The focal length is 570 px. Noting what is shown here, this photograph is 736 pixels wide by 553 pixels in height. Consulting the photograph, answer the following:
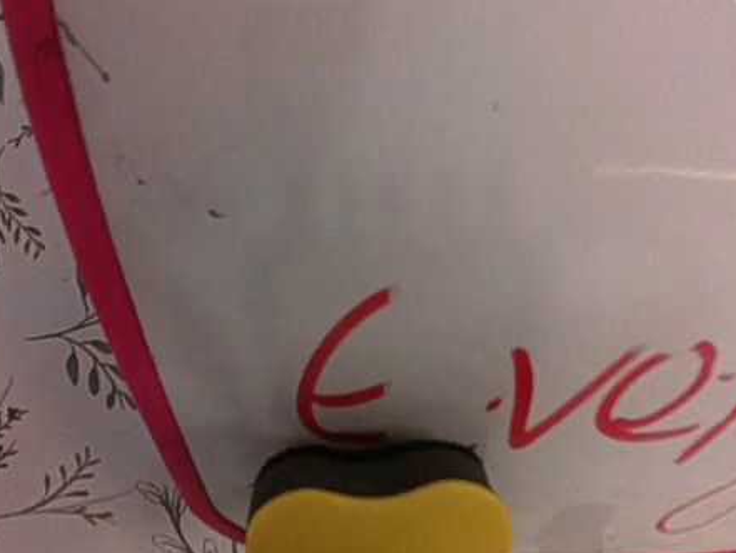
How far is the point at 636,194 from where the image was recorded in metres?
0.06

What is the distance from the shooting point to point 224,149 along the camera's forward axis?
0.184ft

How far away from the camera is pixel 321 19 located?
0.05m

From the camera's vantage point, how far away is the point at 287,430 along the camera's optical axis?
87mm

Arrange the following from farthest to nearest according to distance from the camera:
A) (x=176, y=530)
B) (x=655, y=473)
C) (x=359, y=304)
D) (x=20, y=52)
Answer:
(x=176, y=530) > (x=655, y=473) > (x=359, y=304) > (x=20, y=52)

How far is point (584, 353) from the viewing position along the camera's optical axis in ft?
0.23

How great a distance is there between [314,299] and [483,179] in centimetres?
2.5

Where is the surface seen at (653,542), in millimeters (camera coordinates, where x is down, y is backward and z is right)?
(62, -113, 68)

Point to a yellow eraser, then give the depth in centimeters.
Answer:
(376, 545), 7.3 centimeters

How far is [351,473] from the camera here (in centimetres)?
7.9

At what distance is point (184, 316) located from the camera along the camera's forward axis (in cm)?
7.3

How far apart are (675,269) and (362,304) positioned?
0.04 m

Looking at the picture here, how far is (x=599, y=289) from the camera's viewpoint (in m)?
0.06

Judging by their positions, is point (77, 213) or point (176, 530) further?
point (176, 530)

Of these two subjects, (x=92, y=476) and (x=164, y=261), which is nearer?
(x=164, y=261)

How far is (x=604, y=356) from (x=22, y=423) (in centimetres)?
15.6

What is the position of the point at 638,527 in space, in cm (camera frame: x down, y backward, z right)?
(5.4, -10.7, 6.0)

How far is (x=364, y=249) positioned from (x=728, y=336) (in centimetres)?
5.1
